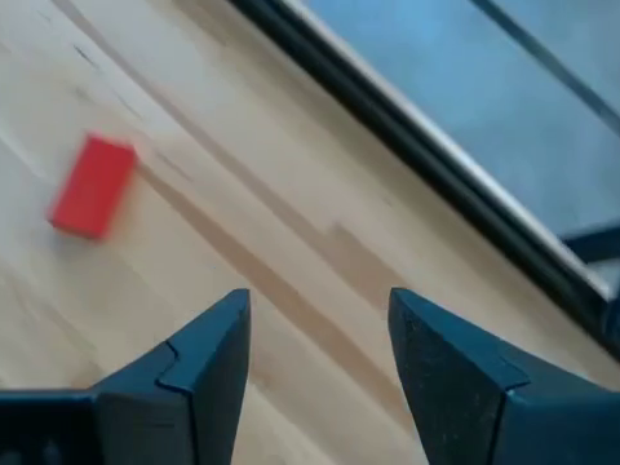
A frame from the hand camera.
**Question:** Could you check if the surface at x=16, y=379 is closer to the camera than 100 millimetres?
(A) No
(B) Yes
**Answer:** A

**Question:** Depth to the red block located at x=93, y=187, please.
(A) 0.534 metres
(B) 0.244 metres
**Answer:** B

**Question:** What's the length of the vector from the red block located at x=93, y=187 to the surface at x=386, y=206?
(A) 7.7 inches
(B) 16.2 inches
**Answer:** A

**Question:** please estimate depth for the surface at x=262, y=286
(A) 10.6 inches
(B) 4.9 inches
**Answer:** A

